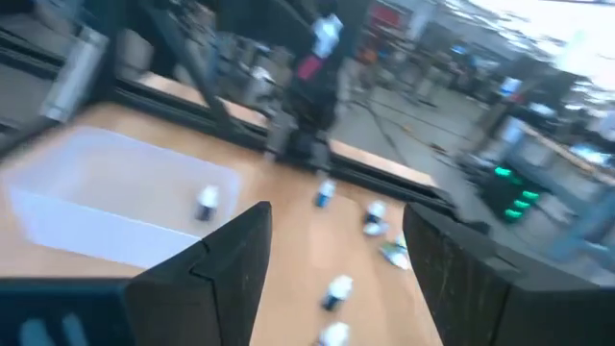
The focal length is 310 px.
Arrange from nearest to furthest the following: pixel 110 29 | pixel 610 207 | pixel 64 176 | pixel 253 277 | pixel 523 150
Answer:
pixel 253 277 < pixel 64 176 < pixel 110 29 < pixel 610 207 < pixel 523 150

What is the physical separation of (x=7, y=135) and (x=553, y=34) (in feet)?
17.49

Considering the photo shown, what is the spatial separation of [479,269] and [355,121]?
3906mm

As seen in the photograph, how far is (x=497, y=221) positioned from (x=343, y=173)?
10.050 feet

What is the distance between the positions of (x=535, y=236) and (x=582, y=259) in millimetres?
436

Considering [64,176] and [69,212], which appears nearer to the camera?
[69,212]

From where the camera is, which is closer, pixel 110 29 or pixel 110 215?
pixel 110 215

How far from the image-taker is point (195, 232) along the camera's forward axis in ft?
1.22

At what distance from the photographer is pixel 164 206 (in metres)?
0.39

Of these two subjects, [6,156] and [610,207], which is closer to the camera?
[6,156]

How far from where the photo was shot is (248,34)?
0.745ft

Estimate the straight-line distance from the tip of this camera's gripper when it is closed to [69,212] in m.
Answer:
0.26

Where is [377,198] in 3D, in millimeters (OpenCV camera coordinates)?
(141, 55, 624)

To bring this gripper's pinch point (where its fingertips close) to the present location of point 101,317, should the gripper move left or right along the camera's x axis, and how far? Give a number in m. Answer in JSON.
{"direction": "left", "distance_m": 0.034}

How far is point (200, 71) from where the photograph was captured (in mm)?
518

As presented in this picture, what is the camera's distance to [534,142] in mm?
3464

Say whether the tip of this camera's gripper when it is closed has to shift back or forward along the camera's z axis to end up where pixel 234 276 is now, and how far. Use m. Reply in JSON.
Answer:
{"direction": "back", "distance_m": 0.034}

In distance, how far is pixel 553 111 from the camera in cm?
346.7

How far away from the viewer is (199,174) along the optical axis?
0.39 m

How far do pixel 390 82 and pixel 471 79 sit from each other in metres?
1.13

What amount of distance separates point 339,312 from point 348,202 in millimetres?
238

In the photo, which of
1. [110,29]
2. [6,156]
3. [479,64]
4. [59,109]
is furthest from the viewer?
[479,64]

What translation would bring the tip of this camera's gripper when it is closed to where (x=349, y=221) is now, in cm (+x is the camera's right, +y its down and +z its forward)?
(6.0, 6.5, 40.8)

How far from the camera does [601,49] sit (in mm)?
3745

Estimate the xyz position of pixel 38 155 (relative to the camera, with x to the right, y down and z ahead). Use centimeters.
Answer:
(-33.0, -2.0, 37.7)

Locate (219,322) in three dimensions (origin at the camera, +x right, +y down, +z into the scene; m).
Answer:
(-0.019, 0.034, 0.068)

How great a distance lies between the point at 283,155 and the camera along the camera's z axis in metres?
0.59
